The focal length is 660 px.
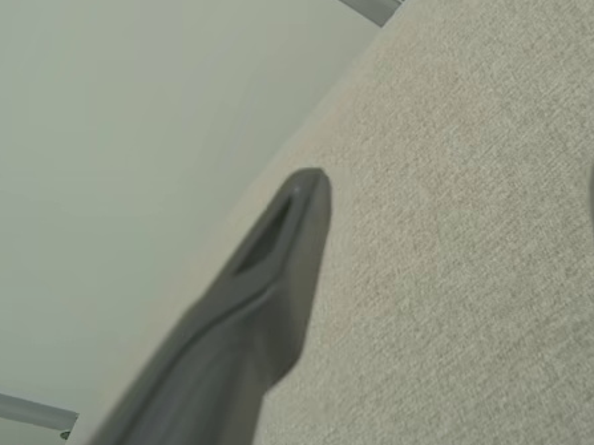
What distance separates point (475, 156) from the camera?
26.2 centimetres

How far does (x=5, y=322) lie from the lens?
1.15m

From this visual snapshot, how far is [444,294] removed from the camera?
248 mm

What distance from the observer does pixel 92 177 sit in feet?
3.13

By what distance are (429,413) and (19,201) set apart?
2.819 feet

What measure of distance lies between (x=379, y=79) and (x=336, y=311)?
150 mm

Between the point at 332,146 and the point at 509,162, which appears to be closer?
the point at 509,162

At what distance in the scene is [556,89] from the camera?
0.762ft

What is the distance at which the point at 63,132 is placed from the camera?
90.1cm

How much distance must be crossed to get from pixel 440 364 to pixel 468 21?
0.570 feet

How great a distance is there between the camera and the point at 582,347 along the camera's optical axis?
0.18 meters

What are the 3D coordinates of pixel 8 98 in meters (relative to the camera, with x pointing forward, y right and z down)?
(0.864, -0.343, -0.153)

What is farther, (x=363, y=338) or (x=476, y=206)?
(x=363, y=338)

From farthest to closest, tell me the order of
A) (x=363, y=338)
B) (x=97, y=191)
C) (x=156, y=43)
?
(x=97, y=191)
(x=156, y=43)
(x=363, y=338)

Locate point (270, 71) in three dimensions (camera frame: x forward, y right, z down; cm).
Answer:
(83.4, -3.3, -19.0)

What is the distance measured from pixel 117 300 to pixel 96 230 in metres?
0.15

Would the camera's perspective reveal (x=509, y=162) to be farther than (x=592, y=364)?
Yes

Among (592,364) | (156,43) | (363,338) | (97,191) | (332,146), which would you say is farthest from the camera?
(97,191)

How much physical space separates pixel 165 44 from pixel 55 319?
21.33 inches

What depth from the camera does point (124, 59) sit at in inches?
32.53

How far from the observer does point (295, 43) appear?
804 mm

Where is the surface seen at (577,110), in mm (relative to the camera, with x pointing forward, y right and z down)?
(219, 99, -39)

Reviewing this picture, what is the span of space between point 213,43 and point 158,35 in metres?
0.06
